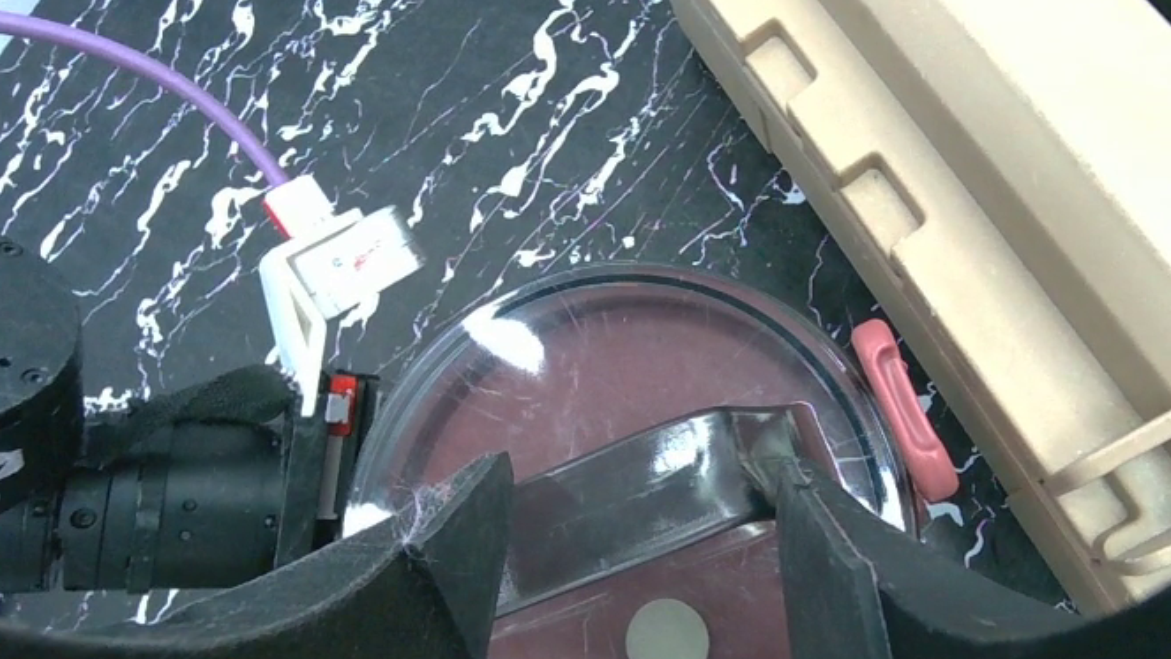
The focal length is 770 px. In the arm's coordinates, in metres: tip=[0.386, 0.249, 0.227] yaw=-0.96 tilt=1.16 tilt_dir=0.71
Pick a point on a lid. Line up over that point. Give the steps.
Lid: pixel (615, 348)
Going straight down, the gripper lands at: (645, 475)
Offset right in the picture ≈ -0.017 m
Offset up in the picture ≈ 0.037 m
Picture right, in the arm's axes = (cos(yaw), sin(yaw)) = (cos(-0.96), sin(-0.96)) = (0.574, -0.819)
Picture up, in the arm's axes = (-sin(yaw), cos(yaw)) = (0.819, 0.574)
Move = offset right × picture right + offset up × picture up = -0.017 × (0.574, -0.819) + 0.037 × (0.819, 0.574) = (0.021, 0.035) m
Goal = tip + move = (0.386, 0.249) + (0.021, 0.035) = (0.407, 0.284) m
Length of the move = √(0.021² + 0.035²) = 0.041 m
Already lined up (within 0.02 m)? 0.041 ≥ 0.02, so no
